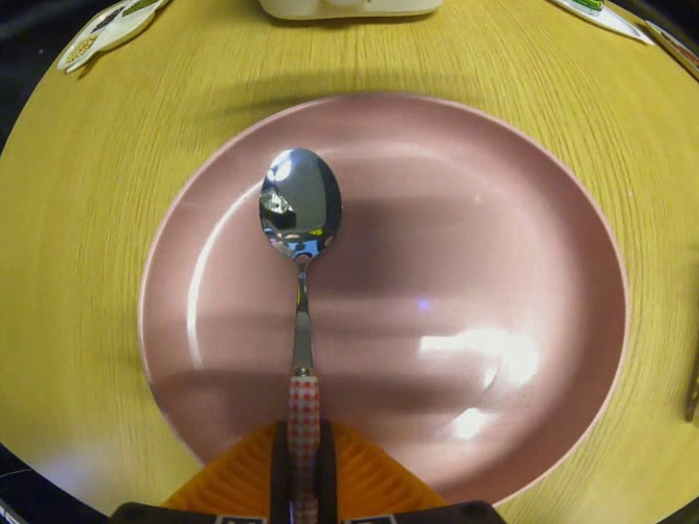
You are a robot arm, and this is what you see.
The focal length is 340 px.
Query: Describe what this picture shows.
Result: A gripper with orange ribbed fingers holds a metal spoon over a pink plate on a light wood-grain table.
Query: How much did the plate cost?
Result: The photo can't tell us the plate's price.
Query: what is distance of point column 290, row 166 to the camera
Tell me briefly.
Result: I'd estimate 5.4 inches.
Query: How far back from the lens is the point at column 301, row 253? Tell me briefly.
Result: The depth is 5.5 inches.
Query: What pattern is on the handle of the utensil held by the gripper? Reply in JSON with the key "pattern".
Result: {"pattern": "checkered"}
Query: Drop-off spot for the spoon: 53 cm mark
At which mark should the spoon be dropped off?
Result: The 53 cm mark
